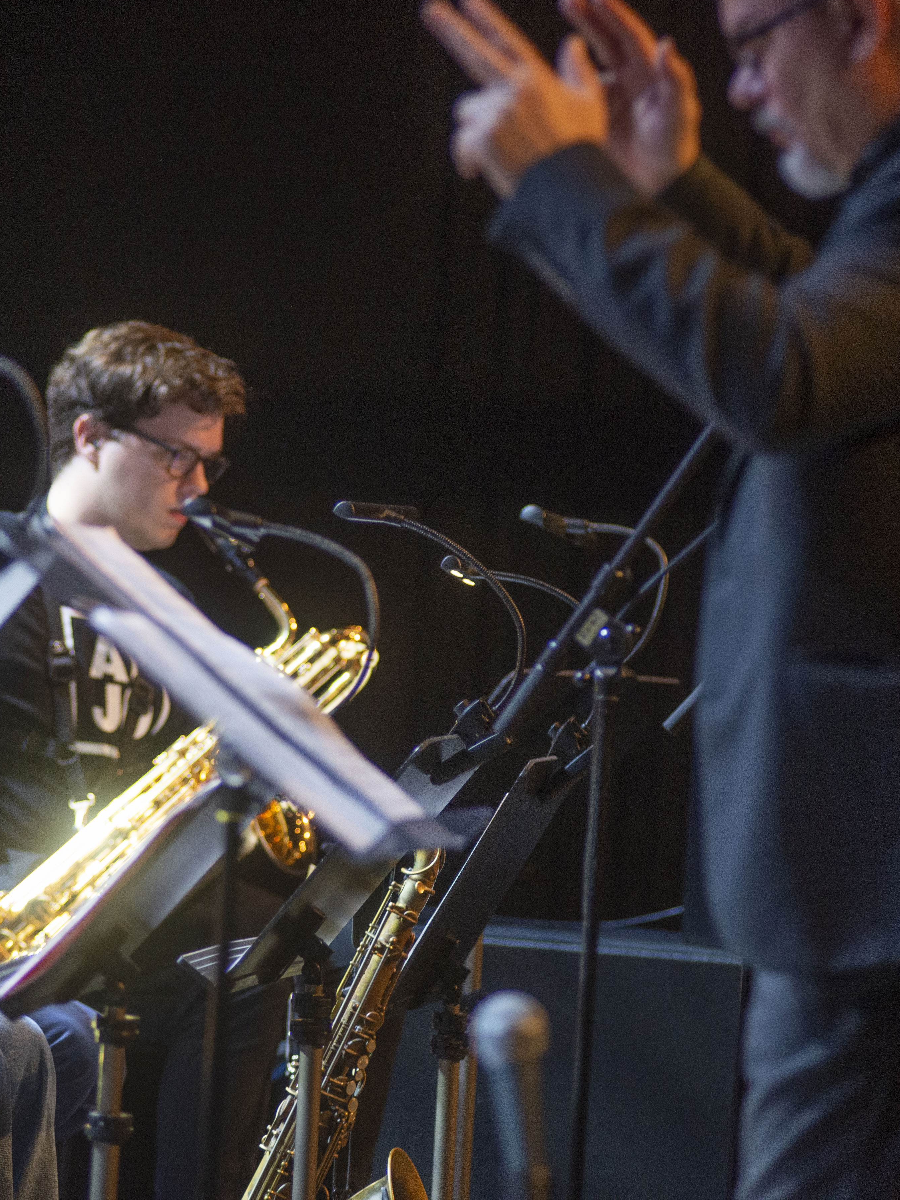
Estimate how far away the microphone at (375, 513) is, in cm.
750.0
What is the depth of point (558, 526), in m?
7.59
